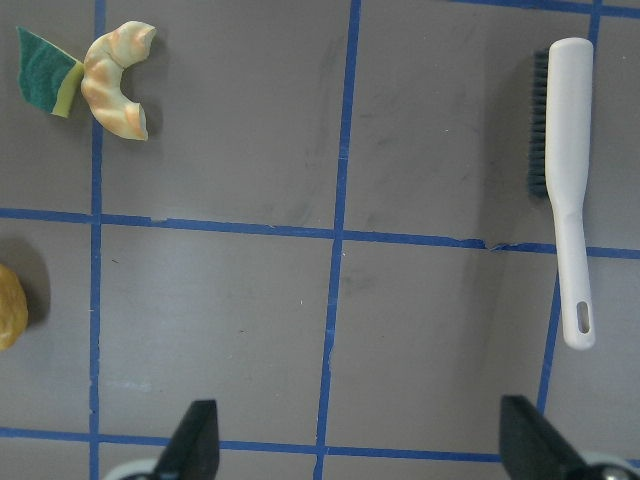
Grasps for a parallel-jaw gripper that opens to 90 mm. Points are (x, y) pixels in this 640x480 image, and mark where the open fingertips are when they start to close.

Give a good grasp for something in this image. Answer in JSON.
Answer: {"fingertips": [[520, 203], [593, 193]]}

